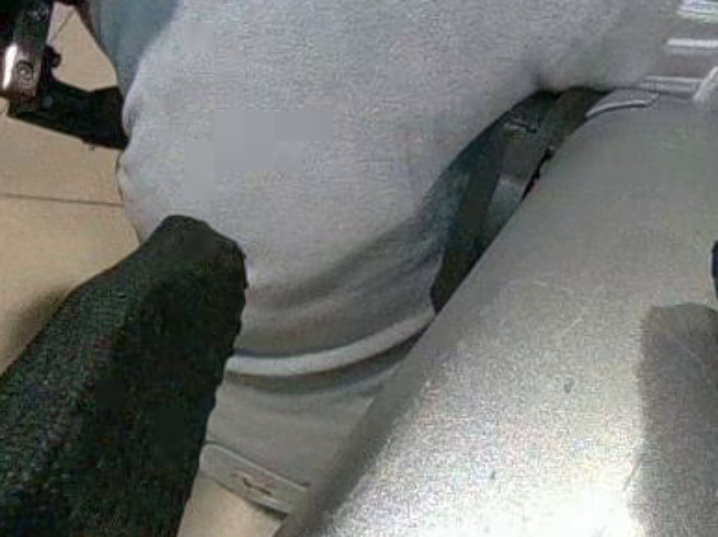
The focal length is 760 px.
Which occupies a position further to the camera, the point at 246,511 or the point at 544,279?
the point at 246,511

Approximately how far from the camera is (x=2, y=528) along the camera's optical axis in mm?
59

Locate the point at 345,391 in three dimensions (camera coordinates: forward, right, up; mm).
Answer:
(295, -5, -46)

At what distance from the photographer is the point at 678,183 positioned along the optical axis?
153 millimetres

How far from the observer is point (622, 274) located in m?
0.127

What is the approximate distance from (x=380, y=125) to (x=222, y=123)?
0.153 feet

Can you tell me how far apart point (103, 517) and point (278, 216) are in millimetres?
164

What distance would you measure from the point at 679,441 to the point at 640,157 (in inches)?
3.34

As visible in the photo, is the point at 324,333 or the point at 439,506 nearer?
the point at 439,506

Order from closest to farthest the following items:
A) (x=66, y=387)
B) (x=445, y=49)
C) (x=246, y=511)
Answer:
(x=66, y=387)
(x=445, y=49)
(x=246, y=511)

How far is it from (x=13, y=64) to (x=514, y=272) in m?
0.171

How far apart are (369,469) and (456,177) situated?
0.127m

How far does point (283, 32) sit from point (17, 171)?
1.718ft

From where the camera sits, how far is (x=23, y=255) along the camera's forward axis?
0.599m

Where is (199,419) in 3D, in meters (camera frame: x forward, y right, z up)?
(0.093, -0.019, -0.018)

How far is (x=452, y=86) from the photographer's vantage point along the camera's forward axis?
20.1 cm

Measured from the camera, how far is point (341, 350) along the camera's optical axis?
27.4cm

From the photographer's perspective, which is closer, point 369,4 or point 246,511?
point 369,4

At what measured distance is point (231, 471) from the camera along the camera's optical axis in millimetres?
375

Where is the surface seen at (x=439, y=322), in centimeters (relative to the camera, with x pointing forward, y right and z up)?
(13.3, 1.4, -0.9)

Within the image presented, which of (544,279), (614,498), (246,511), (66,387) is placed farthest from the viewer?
(246,511)

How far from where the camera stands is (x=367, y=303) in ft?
0.829

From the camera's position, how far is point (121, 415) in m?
0.073
